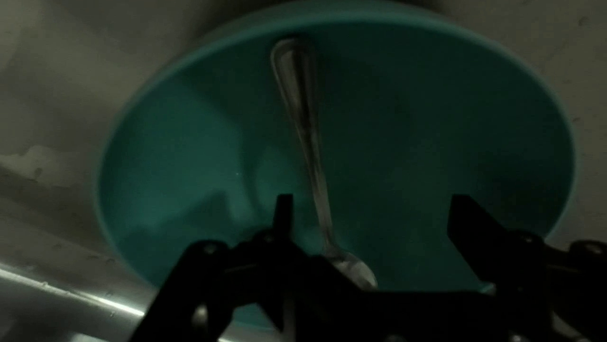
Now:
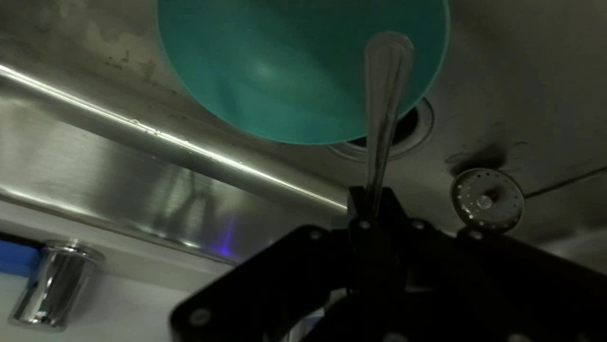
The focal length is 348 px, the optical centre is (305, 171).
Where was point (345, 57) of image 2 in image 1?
[365, 203]
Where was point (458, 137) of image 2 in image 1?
hidden
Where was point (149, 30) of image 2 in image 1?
[84, 143]
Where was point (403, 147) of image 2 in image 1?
hidden
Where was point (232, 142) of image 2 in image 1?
hidden
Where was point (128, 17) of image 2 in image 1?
[53, 123]
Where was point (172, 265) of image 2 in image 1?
out of view
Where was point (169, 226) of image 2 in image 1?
out of view
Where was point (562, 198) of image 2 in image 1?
out of view
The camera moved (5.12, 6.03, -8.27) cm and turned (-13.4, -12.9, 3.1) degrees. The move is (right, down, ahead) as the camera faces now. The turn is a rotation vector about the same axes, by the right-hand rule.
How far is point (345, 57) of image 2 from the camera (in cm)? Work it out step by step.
Match in image 1: (365, 203)
Lens distortion: small
With the camera's turn undone = (365, 203) rotated by (13.4, 12.9, -3.1) degrees = (451, 114)
Disparity in x = 451 − 345 = 106 px
Pixels from centre = 451 − 305 = 146 px
Depth = (focal length × move right − pixels from centre × move ahead) / disparity = (348 × 5.12 − 146 × (-8.27)) / 106 = (1781.76 − (-1207.42)) / 106 = 2989.18 / 106 = 28.2 cm
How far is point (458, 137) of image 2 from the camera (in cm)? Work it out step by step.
Match in image 1: hidden, so can't triangulate
Depth by eye ≈ 35.5 cm
